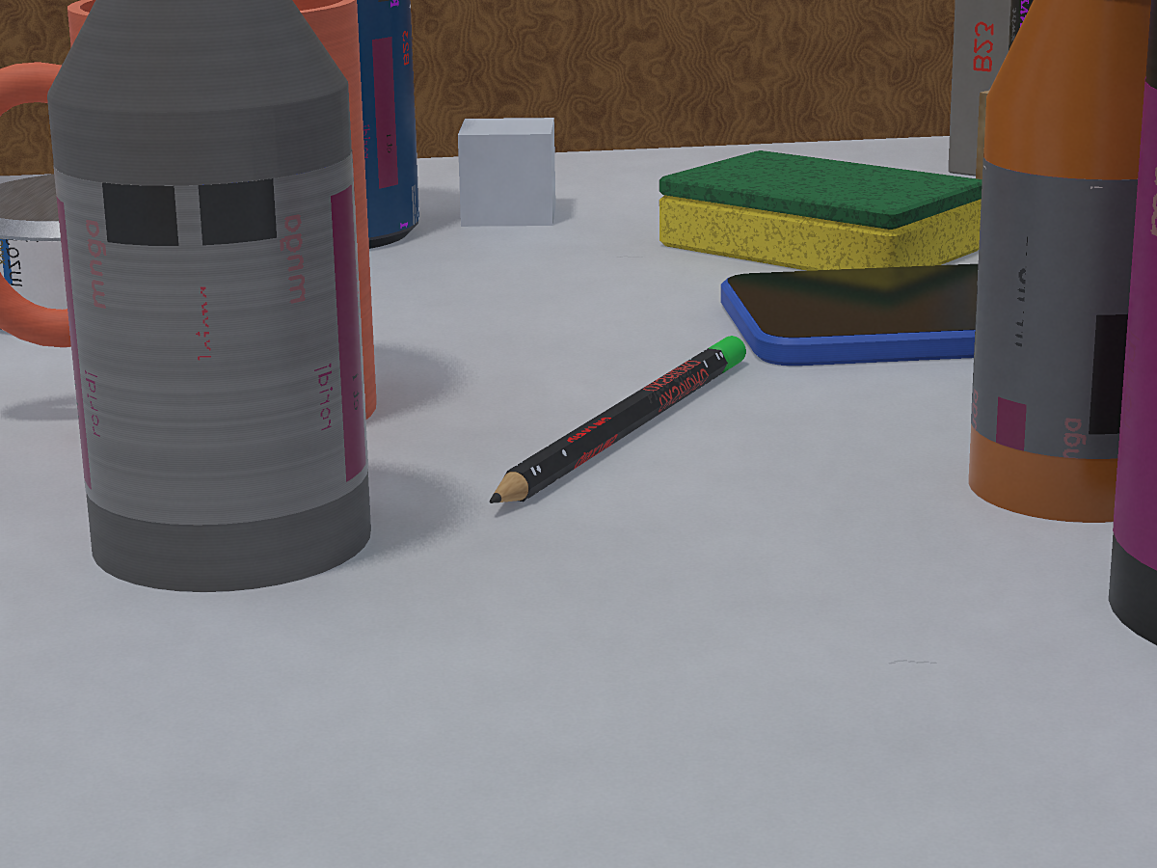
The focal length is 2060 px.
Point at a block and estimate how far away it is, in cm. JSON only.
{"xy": [507, 172], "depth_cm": 74.0}
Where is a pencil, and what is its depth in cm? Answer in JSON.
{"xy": [617, 421], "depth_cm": 51.1}
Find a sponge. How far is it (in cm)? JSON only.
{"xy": [820, 212], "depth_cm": 66.5}
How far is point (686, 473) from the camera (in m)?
0.49
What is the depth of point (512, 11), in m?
1.13
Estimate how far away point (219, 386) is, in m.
0.41
